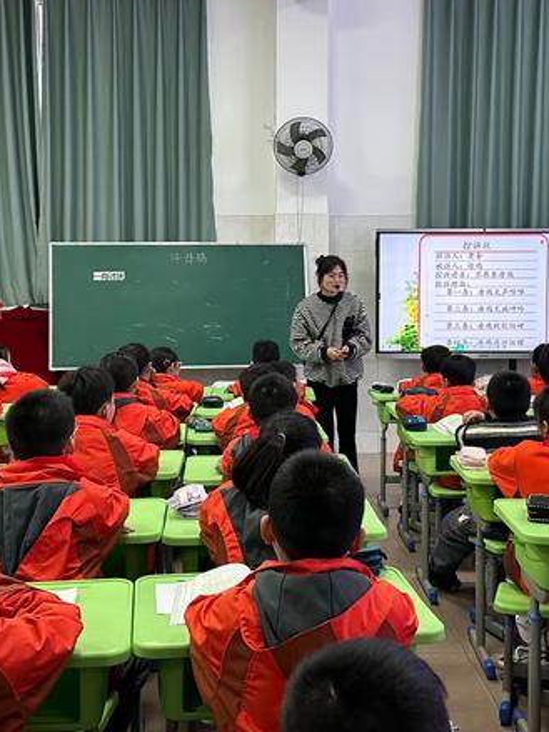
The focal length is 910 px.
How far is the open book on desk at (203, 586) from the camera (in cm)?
192.6
